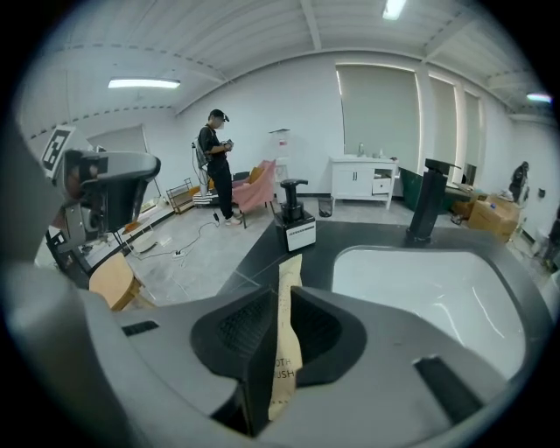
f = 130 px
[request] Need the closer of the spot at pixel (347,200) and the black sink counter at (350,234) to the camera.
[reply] The black sink counter at (350,234)
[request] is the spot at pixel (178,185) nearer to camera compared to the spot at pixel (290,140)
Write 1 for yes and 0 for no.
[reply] 0
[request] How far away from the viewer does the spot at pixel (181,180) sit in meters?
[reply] Around 3.27 m
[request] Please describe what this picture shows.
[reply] The picture shows a wide-angle view from a gripper holding a narrow beige packet near a dark counter with a white sink, in a large white room with people and furniture in the background.
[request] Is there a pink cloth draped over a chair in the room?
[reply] Yes, a pink cloth is draped over a chair.
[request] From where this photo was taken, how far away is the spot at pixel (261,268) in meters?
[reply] Around 0.25 m
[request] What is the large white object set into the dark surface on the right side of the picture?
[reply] A sink basin.
